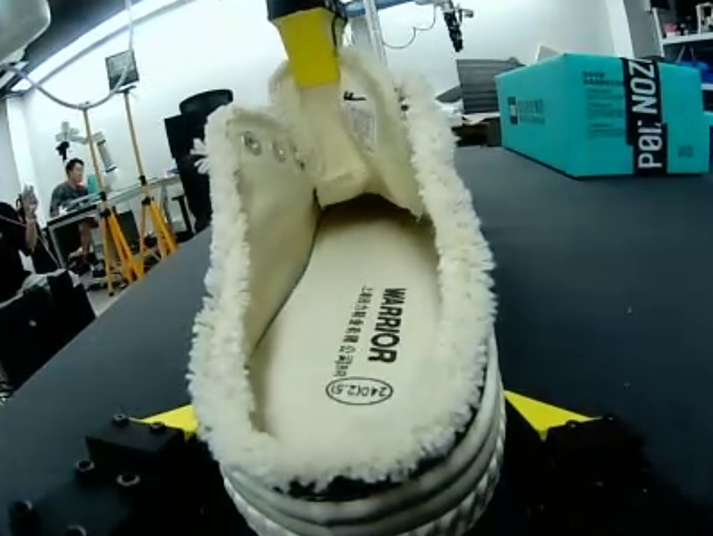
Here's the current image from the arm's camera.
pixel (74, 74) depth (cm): 321.6
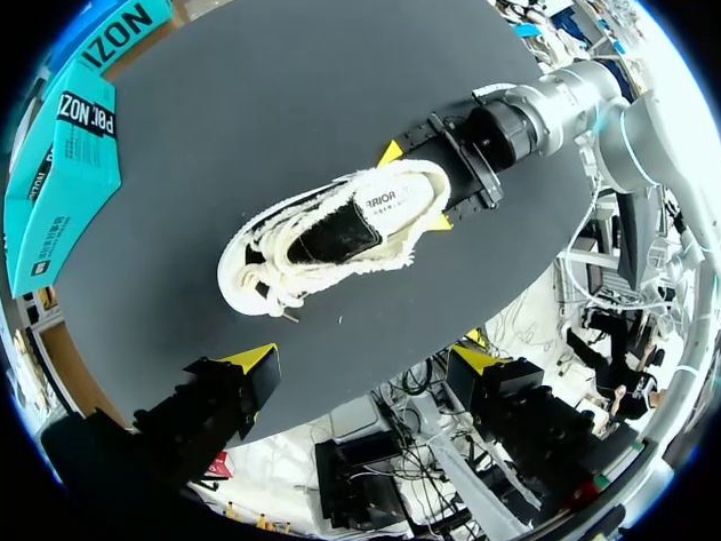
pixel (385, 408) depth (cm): 102.2
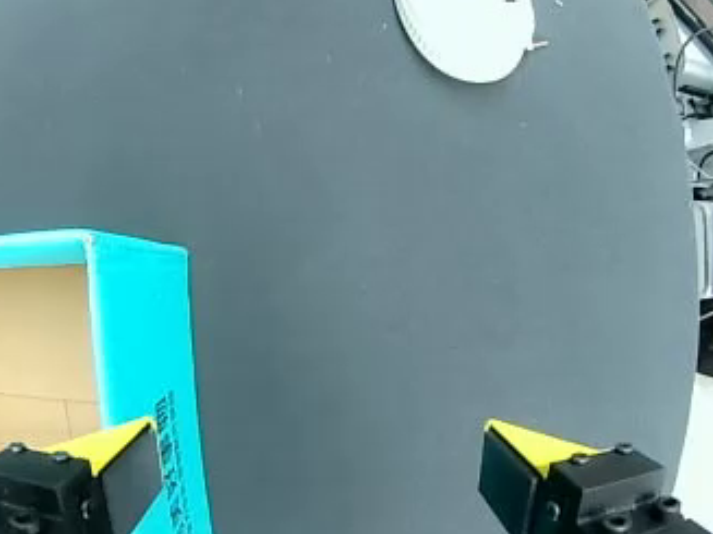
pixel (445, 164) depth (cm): 32.1
